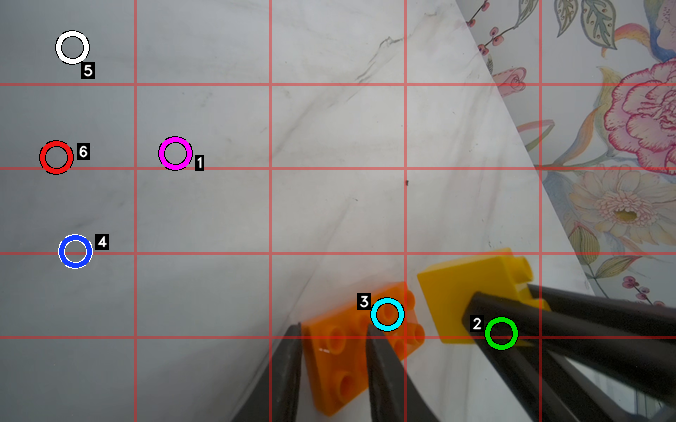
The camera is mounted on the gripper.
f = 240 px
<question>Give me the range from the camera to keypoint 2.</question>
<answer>Around 9 cm.</answer>
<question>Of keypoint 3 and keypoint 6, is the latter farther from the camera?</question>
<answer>Nope.</answer>
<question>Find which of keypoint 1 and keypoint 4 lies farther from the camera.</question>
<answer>Keypoint 1.</answer>
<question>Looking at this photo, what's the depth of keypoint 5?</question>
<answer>Around 9 cm.</answer>
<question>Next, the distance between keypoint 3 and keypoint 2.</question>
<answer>Around 4 cm.</answer>
